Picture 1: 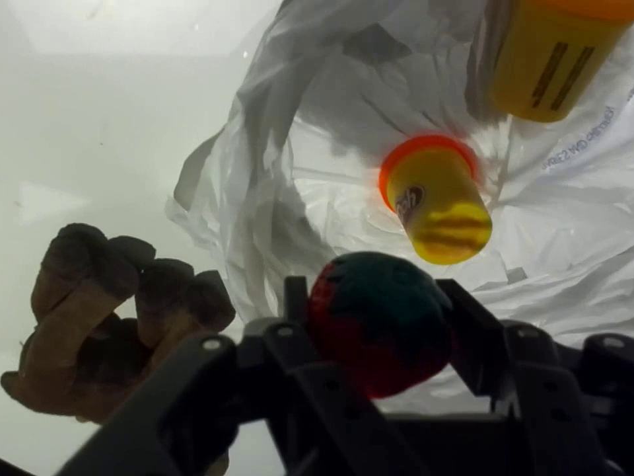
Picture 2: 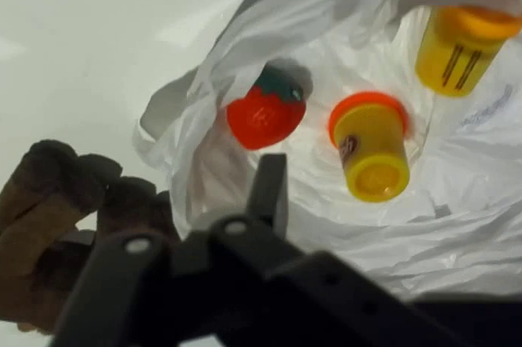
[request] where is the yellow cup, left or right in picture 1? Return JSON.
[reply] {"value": "right"}
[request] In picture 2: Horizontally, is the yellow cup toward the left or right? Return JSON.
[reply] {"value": "right"}
